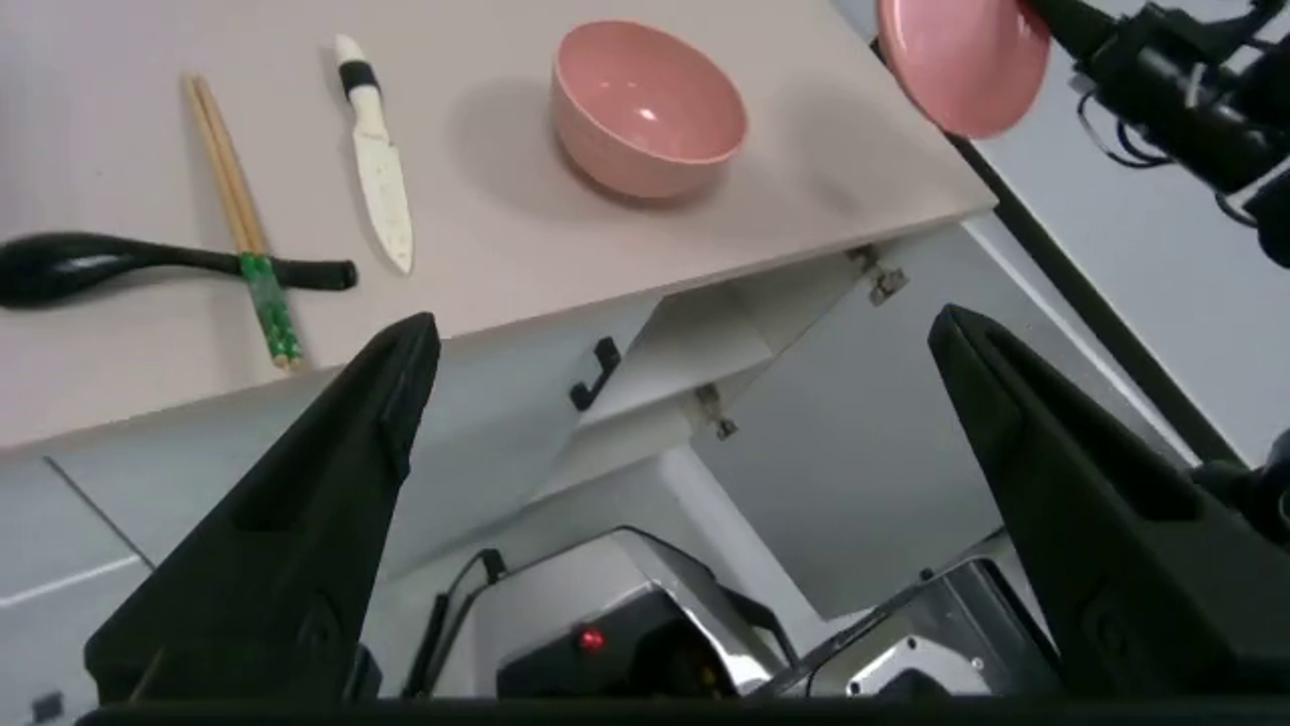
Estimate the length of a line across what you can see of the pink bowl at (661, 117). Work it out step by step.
Physical size ≈ 14.3 cm
Endpoints: (552, 88), (742, 140)
Apparent size = √((742 - 552)² + (140 - 88)²) = 197 px
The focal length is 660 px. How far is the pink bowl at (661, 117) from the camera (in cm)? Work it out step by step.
Distance = focal length × physical size / apparent size = 660 × 14.3 / 197 = 47.9 cm
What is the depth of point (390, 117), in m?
0.460
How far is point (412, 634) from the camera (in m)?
0.987
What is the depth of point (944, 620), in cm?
47.9
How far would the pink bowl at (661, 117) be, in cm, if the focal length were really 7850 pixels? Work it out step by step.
Distance = focal length × physical size / apparent size = 7850 × 14.3 / 197 = 569.8 cm
